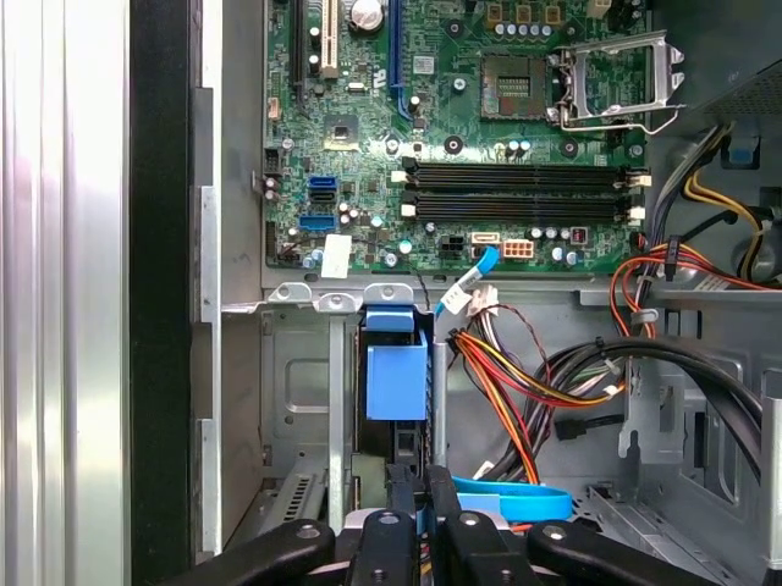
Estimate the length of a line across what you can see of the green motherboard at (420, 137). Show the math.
Actual size ≈ 24.1 cm
Endpoints: (264, 137), (643, 137)
Apparent size = 643 - 264 = 379 px
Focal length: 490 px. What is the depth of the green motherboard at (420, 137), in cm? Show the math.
Depth = focal length · actual size / apparent size = 490 · 24.1 / 379 = 31.2 cm
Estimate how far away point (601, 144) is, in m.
0.309
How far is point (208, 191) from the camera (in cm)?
15.6
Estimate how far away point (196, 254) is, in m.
0.155
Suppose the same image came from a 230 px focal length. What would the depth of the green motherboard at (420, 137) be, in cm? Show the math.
Depth = focal length · actual size / apparent size = 230 · 24.1 / 379 = 14.6 cm
